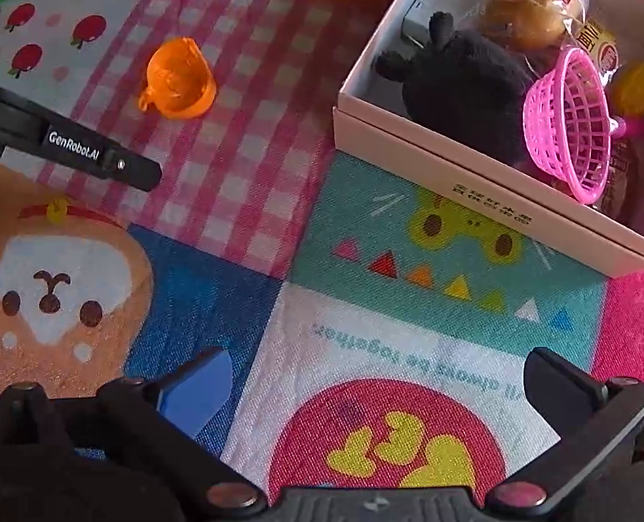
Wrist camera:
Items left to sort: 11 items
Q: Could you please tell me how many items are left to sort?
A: There are 11 items left to sort.
Q: closest to cam between the pink cardboard box near [500, 202] and the point at [187, 458]? Return JSON.
A: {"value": "point at [187, 458]"}
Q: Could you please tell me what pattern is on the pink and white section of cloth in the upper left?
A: A checked gingham pattern
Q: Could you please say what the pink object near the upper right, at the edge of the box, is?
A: A small pink plastic basket or hoop
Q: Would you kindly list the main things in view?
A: Patterned cloth, small orange toy, open box, black plush item, pink basket, packaged items, gripper
